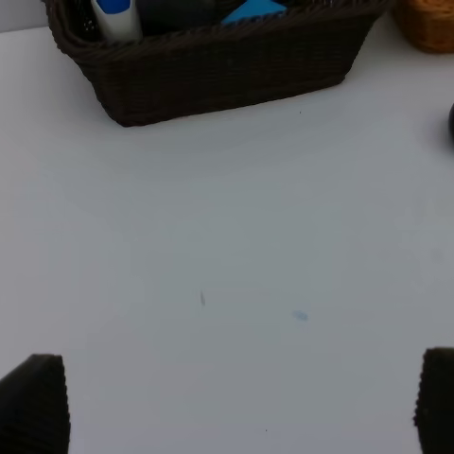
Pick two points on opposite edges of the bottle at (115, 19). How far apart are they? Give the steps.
True span ≈ 3.3 cm
Opposite edges: (98, 22), (138, 17)
Span in pixels = √((138 − 98)² + (22 − 17)²) = 40 px
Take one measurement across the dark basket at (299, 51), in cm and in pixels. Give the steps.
True span ≈ 24.6 cm
Opposite edges: (77, 62), (352, 62)
Span in pixels = 352 − 77 = 275 px
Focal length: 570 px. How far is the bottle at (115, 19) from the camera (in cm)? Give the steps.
Depth = focal length × true span ÷ span in pixels = 570 × 3.3 ÷ 40 = 47.0 cm
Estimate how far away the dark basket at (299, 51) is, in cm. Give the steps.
Depth = focal length × true span ÷ span in pixels = 570 × 24.6 ÷ 275 = 51.0 cm
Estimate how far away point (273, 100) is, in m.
0.55
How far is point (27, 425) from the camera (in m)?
0.10
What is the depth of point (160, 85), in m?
0.48
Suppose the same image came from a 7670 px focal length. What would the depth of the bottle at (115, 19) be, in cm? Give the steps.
Depth = focal length × true span ÷ span in pixels = 7670 × 3.3 ÷ 40 = 632.8 cm
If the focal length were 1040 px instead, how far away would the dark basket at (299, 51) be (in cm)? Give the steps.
Depth = focal length × true span ÷ span in pixels = 1040 × 24.6 ÷ 275 = 93.0 cm
